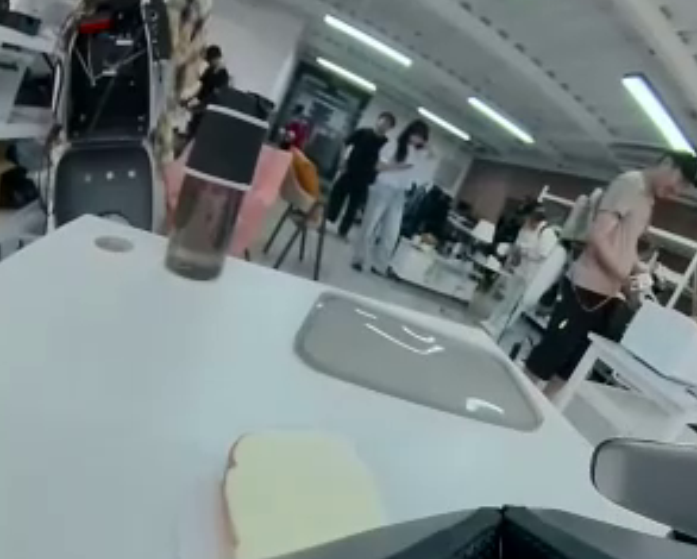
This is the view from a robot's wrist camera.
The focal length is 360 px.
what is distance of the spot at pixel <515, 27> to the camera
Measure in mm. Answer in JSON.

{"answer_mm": 3050}

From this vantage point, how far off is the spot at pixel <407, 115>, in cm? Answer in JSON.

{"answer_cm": 577.3}

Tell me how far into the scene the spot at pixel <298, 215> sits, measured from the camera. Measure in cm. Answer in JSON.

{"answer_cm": 294.6}

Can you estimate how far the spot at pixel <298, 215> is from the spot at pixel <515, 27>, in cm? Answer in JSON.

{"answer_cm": 280.8}

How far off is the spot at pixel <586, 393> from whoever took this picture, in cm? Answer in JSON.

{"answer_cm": 125.5}

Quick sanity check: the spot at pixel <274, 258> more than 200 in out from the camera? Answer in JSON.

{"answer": false}

